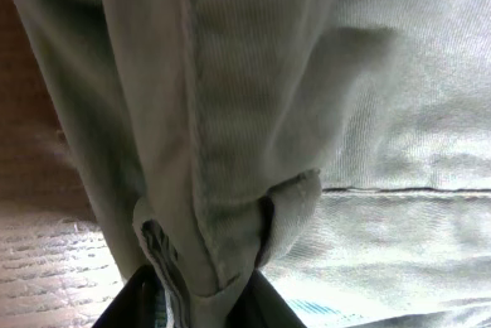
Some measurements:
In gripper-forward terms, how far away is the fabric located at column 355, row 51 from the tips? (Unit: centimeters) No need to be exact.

approximately 2 cm

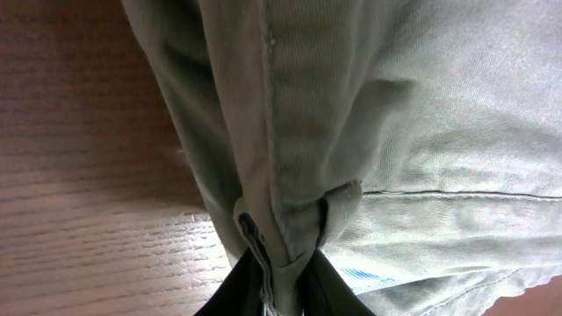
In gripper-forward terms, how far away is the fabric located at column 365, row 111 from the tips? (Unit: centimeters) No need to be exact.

approximately 2 cm

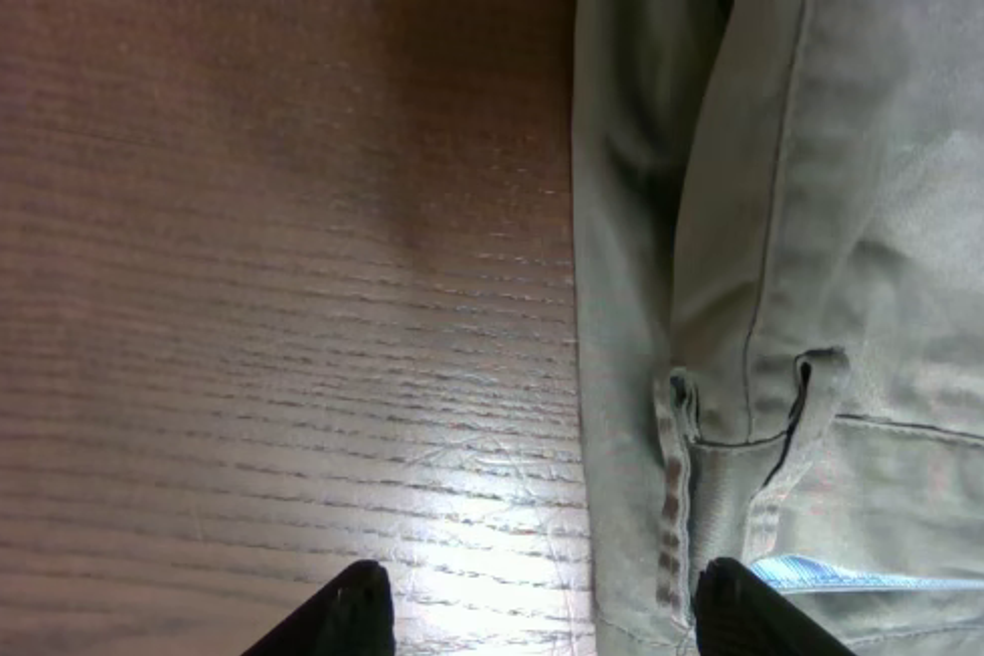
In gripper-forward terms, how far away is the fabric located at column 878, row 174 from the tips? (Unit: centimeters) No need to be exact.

approximately 7 cm

